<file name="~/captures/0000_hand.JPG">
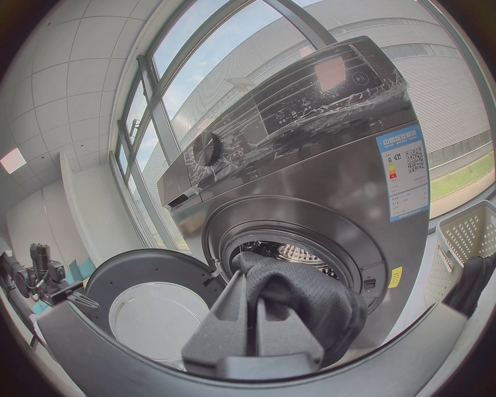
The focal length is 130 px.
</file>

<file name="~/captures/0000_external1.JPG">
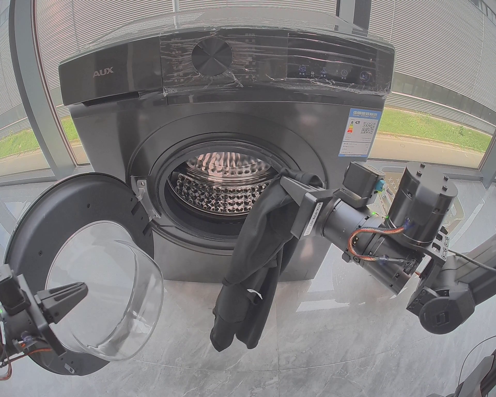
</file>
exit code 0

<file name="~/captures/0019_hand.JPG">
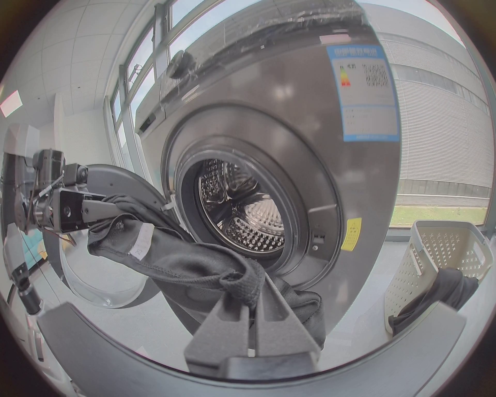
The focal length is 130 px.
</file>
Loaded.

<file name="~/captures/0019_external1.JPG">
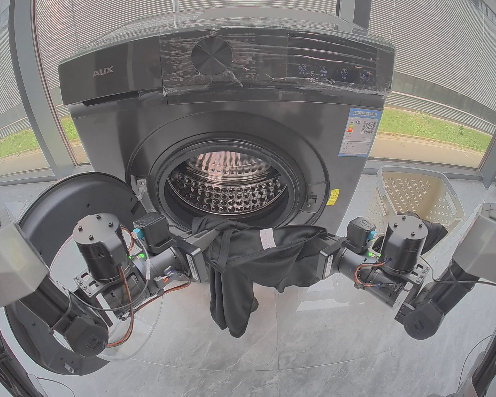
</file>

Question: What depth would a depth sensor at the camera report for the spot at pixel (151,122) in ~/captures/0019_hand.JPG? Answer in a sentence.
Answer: The distance from the camera to the spot at pixel (151,122) in ~/captures/0019_hand.JPG comes out to 0.266 metres.

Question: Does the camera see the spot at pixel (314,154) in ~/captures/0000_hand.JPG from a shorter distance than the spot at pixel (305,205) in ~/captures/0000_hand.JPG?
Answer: Yes.

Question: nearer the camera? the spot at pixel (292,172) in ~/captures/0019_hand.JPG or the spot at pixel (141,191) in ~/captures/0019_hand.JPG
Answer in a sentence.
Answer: From the camera's viewpoint, the closer of the spot at pixel (292,172) in ~/captures/0019_hand.JPG and the spot at pixel (141,191) in ~/captures/0019_hand.JPG is the spot at pixel (292,172) in ~/captures/0019_hand.JPG.

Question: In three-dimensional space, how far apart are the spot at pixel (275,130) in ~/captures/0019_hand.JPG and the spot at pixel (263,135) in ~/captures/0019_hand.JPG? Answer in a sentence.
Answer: A straight line from the spot at pixel (275,130) in ~/captures/0019_hand.JPG to the spot at pixel (263,135) in ~/captures/0019_hand.JPG would be 0.020 metres long.

